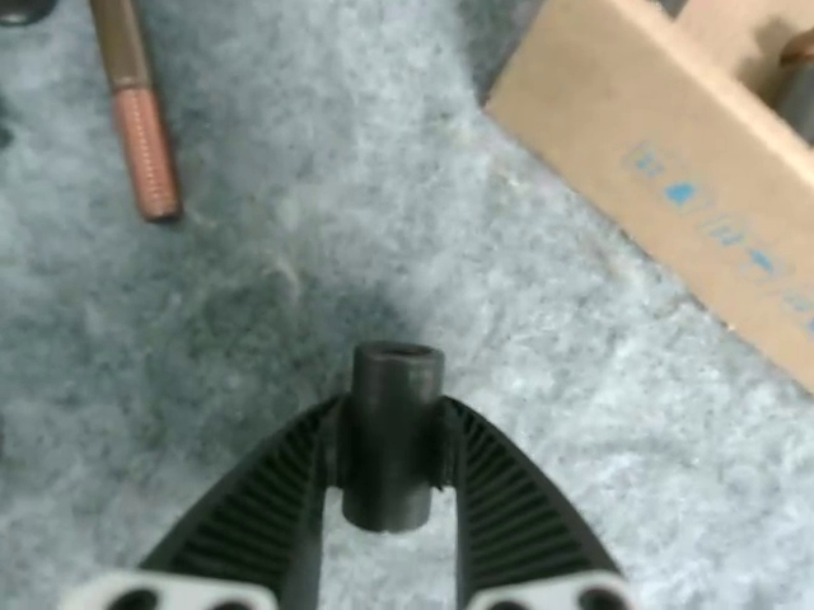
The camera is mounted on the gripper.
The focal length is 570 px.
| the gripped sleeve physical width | 0.020 m |
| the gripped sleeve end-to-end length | 0.036 m |
